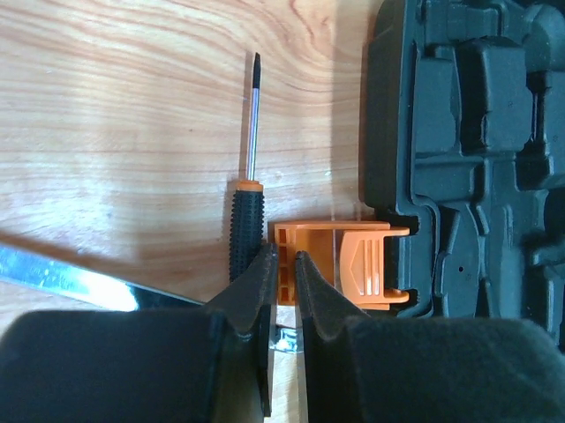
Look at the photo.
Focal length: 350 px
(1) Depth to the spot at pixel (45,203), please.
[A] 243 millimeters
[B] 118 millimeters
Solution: B
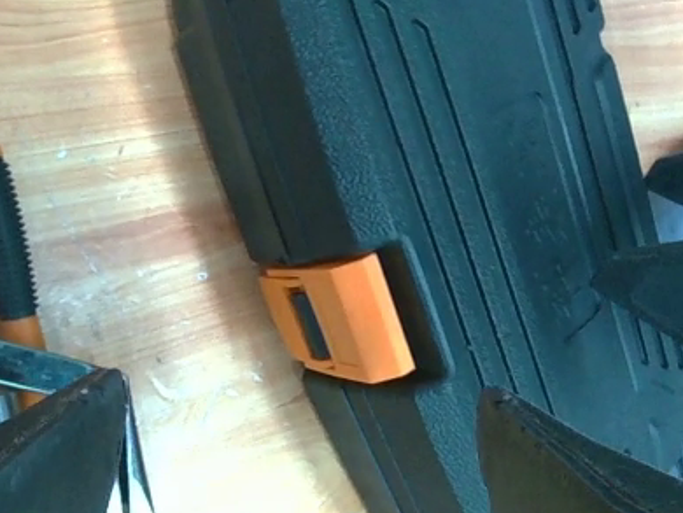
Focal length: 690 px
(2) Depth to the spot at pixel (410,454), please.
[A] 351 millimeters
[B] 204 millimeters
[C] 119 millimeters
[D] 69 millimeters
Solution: B
